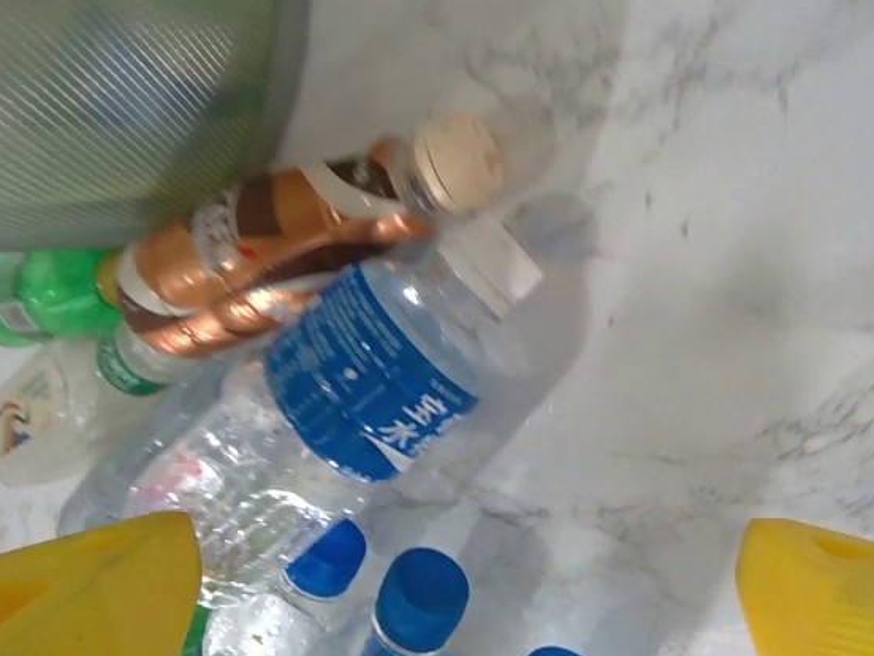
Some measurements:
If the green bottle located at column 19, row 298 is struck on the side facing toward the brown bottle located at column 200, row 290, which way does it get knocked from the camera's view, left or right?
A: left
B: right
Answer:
A: left
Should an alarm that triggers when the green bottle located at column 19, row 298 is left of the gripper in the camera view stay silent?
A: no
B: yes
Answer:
A: no
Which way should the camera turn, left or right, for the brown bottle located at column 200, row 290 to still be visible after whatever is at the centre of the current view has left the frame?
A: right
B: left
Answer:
B: left
